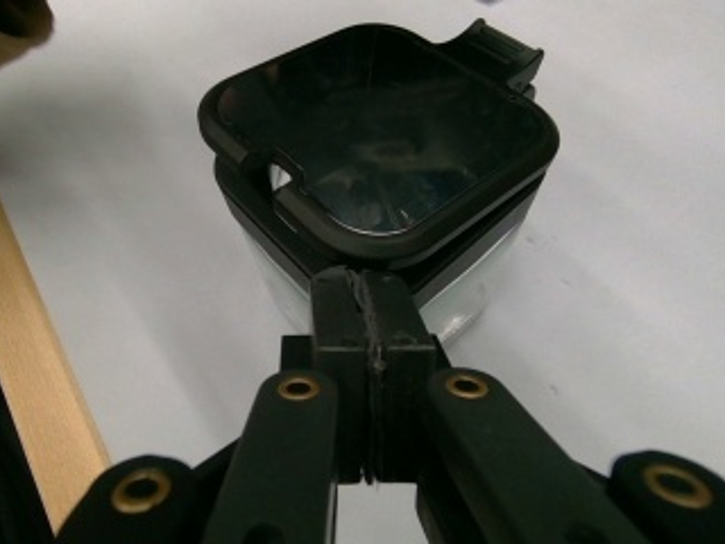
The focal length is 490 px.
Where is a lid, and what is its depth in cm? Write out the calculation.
Location: (377, 125)
Edge pixels: (267, 192), (526, 84)
Apparent size = √((526 - 267)² + (192 - 84)²) = 281 px
Actual size ≈ 8.0 cm
Depth = focal length × actual size / apparent size = 490 × 8.0 / 281 = 14.0 cm
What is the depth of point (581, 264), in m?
0.199
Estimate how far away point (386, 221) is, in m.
0.112
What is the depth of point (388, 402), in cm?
7.5
